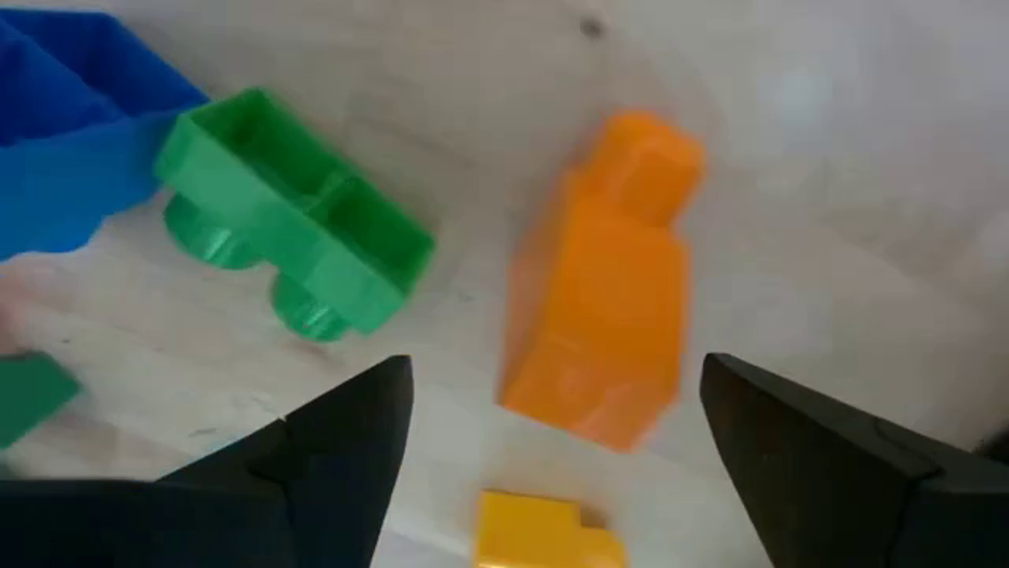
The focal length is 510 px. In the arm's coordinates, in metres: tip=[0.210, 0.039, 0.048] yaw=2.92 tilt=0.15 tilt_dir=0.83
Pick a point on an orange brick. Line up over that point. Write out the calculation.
Orange brick: at (607, 284)
Spot straight below the gripper: (556, 374)
Gap right in the image: about 0.010 m
Gap up in the image: about 0.016 m
Image right, in the arm's axes = (cos(yaw), sin(yaw)) = (cos(2.92), sin(2.92)) = (-0.976, 0.220)
Image up, in the arm's axes = (-sin(yaw), cos(yaw)) = (-0.220, -0.976)
Move = gap right * image right + gap up * image up = 0.010 * (-0.976, 0.220) + 0.016 * (-0.220, -0.976) = (-0.013, -0.013) m
Target = tip + move = (0.210, 0.039) + (-0.013, -0.013) = (0.197, 0.026) m
Length of the move = sqrt((-0.013)^2 + (-0.013)^2) = 0.018 m
Lined up already (within 0.02 m)? 0.018 < 0.02, so yes
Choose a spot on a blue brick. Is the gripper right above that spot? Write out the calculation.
Blue brick: at (71, 134)
Spot straight below the gripper: (556, 374)
Gap right in the image: about -0.102 m
Gap up in the image: about 0.047 m
Image right, in the arm's axes = (cos(yaw), sin(yaw)) = (cos(2.92), sin(2.92)) = (-0.976, 0.220)
Image up, in the arm's axes = (-sin(yaw), cos(yaw)) = (-0.220, -0.976)
Move = gap right * image right + gap up * image up = -0.102 * (-0.976, 0.220) + 0.047 * (-0.220, -0.976) = (0.089, -0.068) m
Target = tip + move = (0.210, 0.039) + (0.089, -0.068) = (0.299, -0.029) m
Length of the move = sqrt(0.089^2 + (-0.068)^2) = 0.112 m
Lined up (within 0.02 m)? 0.112 >= 0.02, so no
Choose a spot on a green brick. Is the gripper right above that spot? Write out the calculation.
Green brick: at (292, 235)
Spot straight below the gripper: (556, 374)
Gap right in the image: about -0.064 m
Gap up in the image: about 0.021 m
Image right, in the arm's axes = (cos(yaw), sin(yaw)) = (cos(2.92), sin(2.92)) = (-0.976, 0.220)
Image up, in the arm's axes = (-sin(yaw), cos(yaw)) = (-0.220, -0.976)
Move = gap right * image right + gap up * image up = -0.064 * (-0.976, 0.220) + 0.021 * (-0.220, -0.976) = (0.058, -0.035) m
Target = tip + move = (0.210, 0.039) + (0.058, -0.035) = (0.268, 0.004) m
Length of the move = sqrt(0.058^2 + (-0.035)^2) = 0.068 m
Lined up (within 0.02 m)? 0.068 >= 0.02, so no
